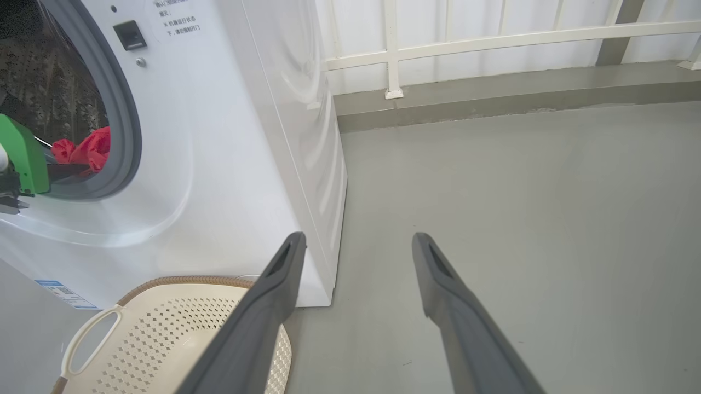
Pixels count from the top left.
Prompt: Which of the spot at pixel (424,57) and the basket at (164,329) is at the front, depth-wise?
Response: basket at (164,329)

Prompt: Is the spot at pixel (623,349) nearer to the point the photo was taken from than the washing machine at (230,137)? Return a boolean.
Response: false

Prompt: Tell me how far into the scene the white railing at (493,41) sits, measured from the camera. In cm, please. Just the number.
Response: 91.7

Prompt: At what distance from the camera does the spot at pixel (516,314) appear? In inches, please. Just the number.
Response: 16.8

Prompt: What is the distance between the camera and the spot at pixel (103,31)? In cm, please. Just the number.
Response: 21.6

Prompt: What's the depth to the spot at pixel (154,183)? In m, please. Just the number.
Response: 0.304

